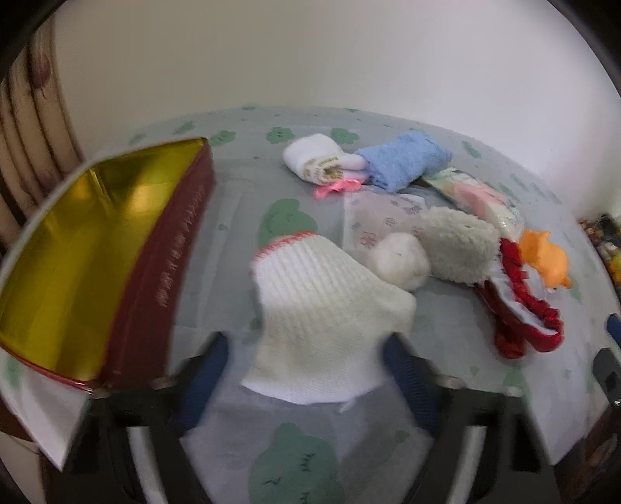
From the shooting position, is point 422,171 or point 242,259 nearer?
point 242,259

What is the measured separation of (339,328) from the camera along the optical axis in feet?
0.338

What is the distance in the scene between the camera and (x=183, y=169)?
0.219m

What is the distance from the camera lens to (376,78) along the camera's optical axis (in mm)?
353

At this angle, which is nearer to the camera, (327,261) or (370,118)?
(327,261)

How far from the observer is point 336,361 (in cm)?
10.0

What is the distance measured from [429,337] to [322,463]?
0.097 m

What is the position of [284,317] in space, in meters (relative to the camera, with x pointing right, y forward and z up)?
(-0.010, 0.106, -0.023)

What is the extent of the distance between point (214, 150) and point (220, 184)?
105 millimetres

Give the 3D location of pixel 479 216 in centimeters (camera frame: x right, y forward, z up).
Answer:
(18.7, 20.3, 5.5)

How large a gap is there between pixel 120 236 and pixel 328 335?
8.56 inches

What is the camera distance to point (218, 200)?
21.1 centimetres

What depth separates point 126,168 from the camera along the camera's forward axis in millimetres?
201

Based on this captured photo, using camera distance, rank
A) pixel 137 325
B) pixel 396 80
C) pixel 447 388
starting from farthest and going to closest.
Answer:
1. pixel 396 80
2. pixel 137 325
3. pixel 447 388

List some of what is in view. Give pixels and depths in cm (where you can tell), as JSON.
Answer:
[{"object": "open red tin", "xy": [97, 248]}, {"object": "fluffy white toy", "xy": [438, 248], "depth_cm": 13.8}, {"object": "white knit glove", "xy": [326, 309], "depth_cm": 10.5}, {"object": "white sock", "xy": [314, 159], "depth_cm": 21.2}, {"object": "blue fuzzy cloth", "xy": [404, 159], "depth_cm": 20.0}]

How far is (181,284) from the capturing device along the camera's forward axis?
14.4cm

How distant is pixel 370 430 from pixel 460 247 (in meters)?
0.120

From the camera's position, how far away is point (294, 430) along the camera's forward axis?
9.6cm
